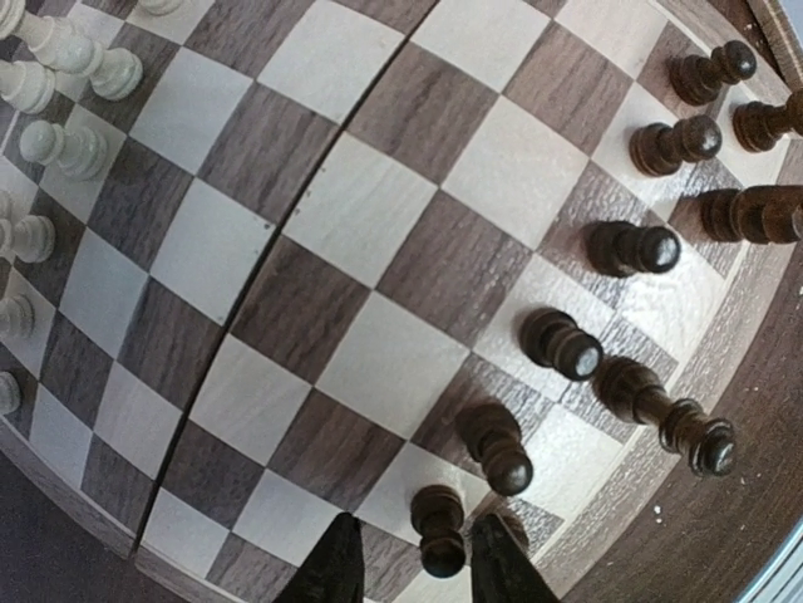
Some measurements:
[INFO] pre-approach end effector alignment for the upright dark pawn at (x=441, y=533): 0.6 cm right, 0.4 cm down
